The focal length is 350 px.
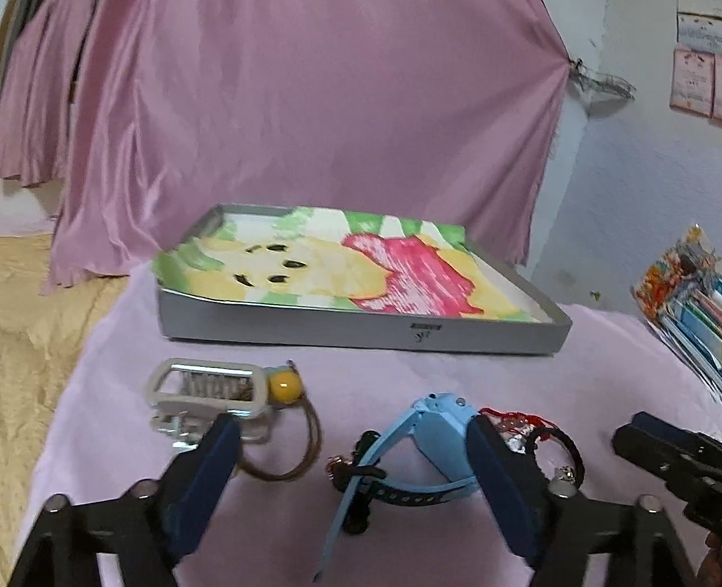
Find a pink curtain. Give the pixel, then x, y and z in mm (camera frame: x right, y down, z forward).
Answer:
[314,94], at (-127, -565, 853)

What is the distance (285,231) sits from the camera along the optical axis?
413 mm

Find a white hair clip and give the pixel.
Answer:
[207,391]

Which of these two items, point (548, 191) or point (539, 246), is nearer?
point (548, 191)

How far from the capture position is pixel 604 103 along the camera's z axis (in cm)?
99.8

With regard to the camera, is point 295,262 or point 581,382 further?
point 295,262

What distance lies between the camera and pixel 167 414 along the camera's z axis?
0.13 meters

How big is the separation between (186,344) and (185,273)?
0.243 ft

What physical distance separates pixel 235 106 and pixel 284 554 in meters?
0.98

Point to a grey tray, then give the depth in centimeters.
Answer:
[359, 328], 22.6 centimeters

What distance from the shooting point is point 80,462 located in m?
0.11

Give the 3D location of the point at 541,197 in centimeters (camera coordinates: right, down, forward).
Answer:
(74.2, -41.1, 124.7)

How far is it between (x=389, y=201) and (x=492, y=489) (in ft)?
3.35

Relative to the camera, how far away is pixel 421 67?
2.880 feet

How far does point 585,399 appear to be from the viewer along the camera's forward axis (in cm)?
25.2

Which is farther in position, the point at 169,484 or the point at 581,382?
the point at 581,382

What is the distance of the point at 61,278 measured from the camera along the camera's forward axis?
0.60m

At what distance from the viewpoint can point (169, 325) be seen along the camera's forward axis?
20.6 cm

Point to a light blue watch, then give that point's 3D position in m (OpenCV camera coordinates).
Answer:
[415, 452], at (0.031, 0.088, 0.176)

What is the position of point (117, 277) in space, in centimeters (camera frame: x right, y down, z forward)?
(-53.8, -4.9, 62.6)

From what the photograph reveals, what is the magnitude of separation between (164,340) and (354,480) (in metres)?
0.16
